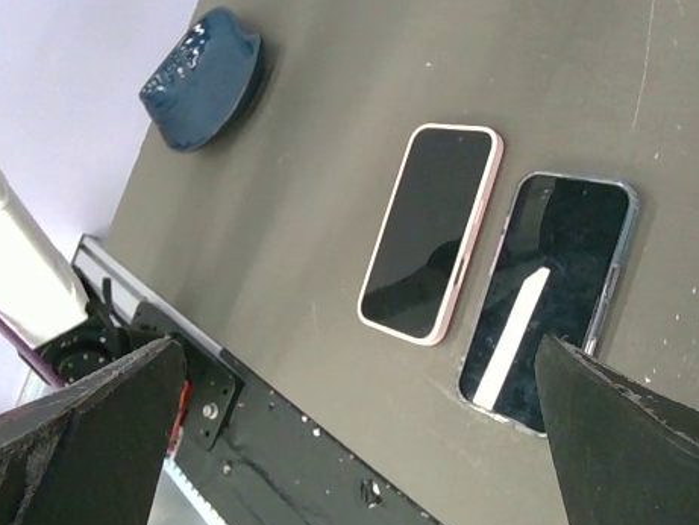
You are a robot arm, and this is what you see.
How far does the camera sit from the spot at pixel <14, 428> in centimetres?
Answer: 8.9
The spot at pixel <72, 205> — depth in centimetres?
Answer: 77.7
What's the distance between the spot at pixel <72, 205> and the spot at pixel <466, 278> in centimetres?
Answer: 58.7
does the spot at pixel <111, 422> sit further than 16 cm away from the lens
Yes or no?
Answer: no
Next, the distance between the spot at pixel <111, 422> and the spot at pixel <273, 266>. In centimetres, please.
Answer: 41.9
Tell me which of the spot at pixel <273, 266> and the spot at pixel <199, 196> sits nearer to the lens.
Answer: spot at pixel <273, 266>
